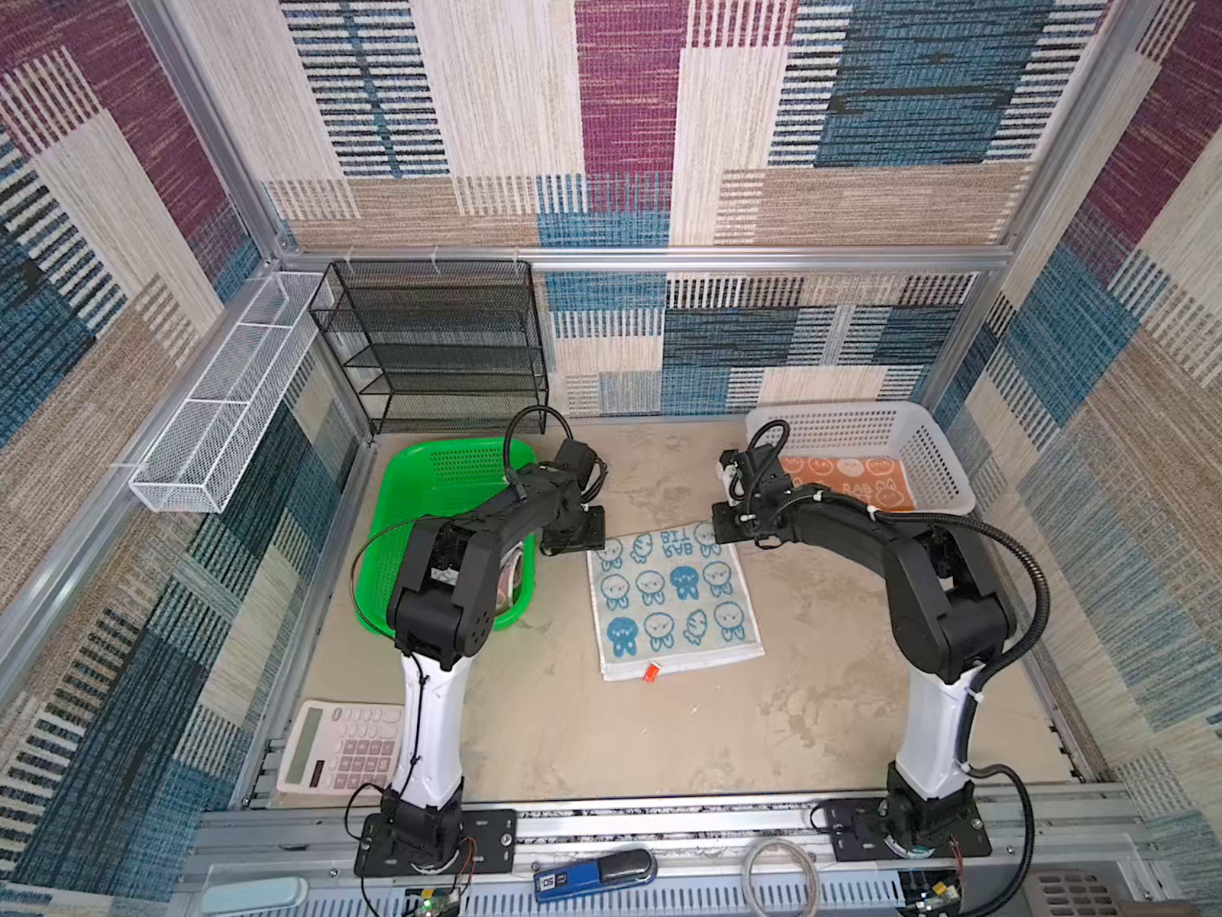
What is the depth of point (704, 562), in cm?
100.4
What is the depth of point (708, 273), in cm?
101.3
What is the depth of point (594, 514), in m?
0.940
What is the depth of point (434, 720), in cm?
60.3
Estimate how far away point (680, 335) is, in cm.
111.6
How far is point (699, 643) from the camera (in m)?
0.914
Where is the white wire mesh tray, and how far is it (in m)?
(200, 456), 0.719 m
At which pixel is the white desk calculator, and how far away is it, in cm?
(333, 747), 80.9 cm
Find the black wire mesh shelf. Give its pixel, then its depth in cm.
(433, 345), 111.6 cm
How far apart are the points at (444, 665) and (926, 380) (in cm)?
108.7
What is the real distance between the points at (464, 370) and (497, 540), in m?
0.674
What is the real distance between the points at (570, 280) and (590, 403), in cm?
29.0
